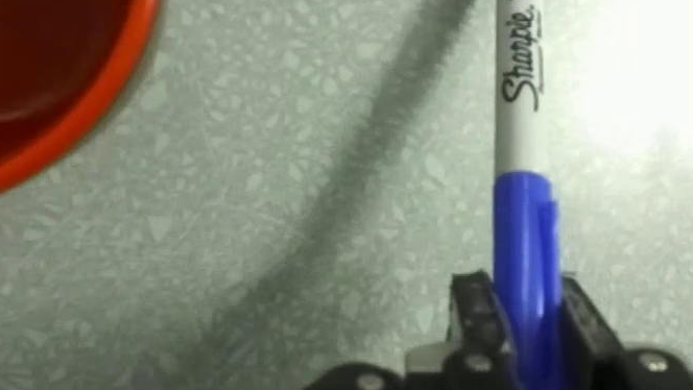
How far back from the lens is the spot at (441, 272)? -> Roughly 8.5 in from the viewpoint.
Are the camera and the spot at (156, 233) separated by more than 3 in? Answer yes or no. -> Yes.
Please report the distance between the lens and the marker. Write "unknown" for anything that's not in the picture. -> The marker sits about 7.1 in away.
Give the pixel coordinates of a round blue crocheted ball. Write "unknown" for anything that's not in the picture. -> unknown
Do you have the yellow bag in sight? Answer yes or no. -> No.
